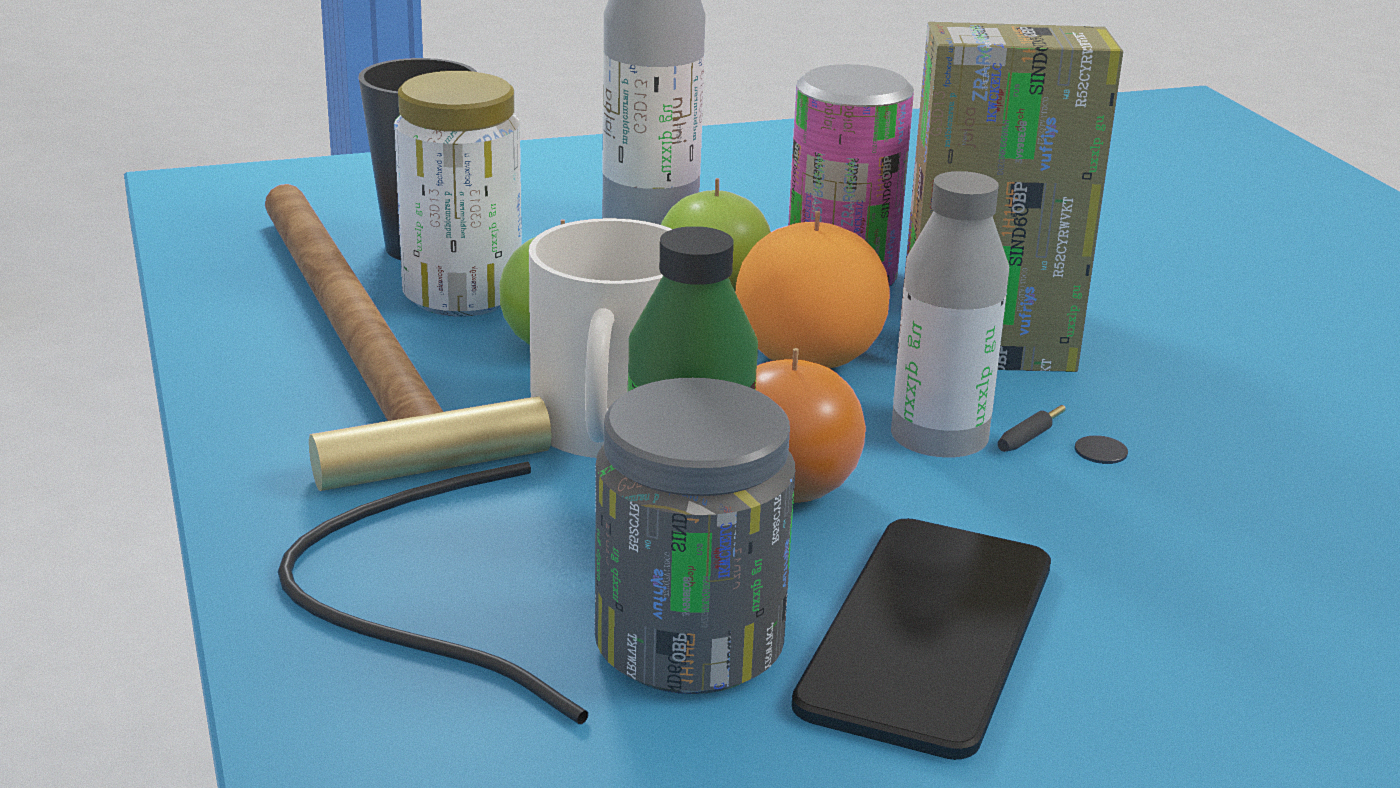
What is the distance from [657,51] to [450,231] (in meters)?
0.169

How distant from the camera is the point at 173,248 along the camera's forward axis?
108.4 centimetres

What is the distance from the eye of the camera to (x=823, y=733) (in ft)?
2.266

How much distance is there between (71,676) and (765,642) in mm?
1585

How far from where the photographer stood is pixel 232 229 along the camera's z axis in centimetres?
111.3

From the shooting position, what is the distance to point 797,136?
1.024 m

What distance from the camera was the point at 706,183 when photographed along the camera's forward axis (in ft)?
3.966

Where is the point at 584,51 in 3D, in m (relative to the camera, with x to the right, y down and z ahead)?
(-0.275, -0.816, 4.325)

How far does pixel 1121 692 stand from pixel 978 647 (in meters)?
0.058

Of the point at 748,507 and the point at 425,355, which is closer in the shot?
the point at 748,507

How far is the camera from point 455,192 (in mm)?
972

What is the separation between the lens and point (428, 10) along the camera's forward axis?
180.95 inches

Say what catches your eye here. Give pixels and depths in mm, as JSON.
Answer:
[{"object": "hammer", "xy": [391, 379], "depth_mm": 888}]

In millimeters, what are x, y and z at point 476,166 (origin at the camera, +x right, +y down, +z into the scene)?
(-119, -121, 968)

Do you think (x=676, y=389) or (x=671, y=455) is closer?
(x=671, y=455)

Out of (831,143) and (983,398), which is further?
(831,143)

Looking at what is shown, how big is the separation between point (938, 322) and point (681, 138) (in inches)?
11.05

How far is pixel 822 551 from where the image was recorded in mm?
806
